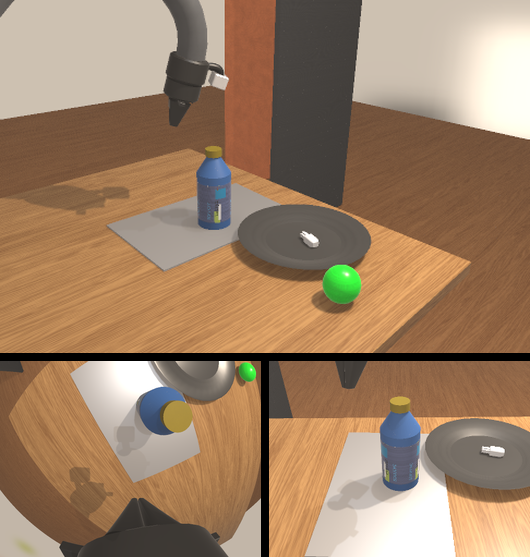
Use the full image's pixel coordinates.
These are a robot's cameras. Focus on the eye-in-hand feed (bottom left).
In the plane normal to the approach direction, the tool must move to align with the bottle by 29 millimeters right and 78 millimeters up.
In camera coordinates, the plate has a depth of 196 millimeters.
The planar move that aligns the end effector with the ball is 301 millimeters right and 226 millimeters up.
The TCP must translate sideways to align with the plate, by 136 millimeters right.
Along the gripper's pointing direction, the ball lies ahead of the fingertips by 96 millimeters.
